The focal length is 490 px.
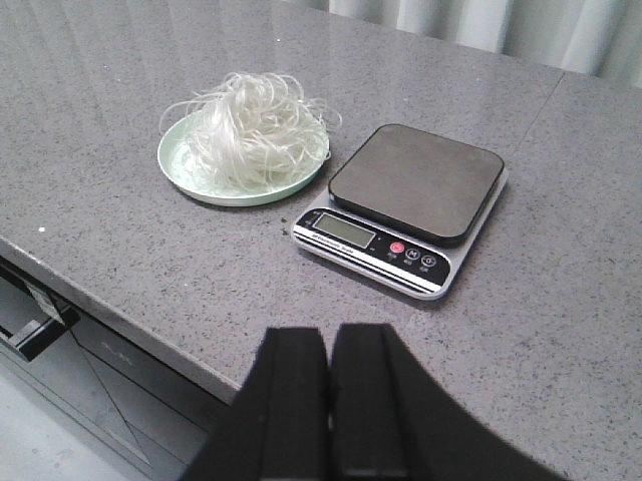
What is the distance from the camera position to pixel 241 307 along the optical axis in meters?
0.405

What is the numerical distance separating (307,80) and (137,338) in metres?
0.429

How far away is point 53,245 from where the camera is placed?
45.6 cm

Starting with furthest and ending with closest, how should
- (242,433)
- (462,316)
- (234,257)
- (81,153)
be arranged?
(81,153) > (234,257) > (462,316) > (242,433)

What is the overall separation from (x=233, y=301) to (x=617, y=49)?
626 millimetres

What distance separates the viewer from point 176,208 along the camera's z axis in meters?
0.493

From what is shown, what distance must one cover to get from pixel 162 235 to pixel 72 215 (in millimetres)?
97

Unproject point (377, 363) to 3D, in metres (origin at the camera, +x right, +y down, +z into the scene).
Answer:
(0.012, 0.027, 0.098)

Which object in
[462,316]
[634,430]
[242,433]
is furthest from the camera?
[462,316]

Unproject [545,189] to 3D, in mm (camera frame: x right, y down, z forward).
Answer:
(235, -40, 515)

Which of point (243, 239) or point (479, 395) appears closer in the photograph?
point (479, 395)

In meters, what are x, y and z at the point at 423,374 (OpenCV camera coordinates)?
(0.020, 0.027, 0.091)

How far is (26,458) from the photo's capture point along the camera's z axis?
1123mm

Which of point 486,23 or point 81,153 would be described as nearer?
point 81,153

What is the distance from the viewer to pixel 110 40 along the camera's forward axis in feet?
2.551

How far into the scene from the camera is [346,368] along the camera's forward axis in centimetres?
9.6

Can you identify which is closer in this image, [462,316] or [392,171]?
[462,316]

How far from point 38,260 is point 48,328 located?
0.793 feet

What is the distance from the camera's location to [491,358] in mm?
371

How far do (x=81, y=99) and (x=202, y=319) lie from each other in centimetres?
40.5

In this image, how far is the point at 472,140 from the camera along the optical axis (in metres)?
0.580

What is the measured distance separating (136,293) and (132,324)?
0.099ft

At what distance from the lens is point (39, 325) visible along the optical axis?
643 millimetres
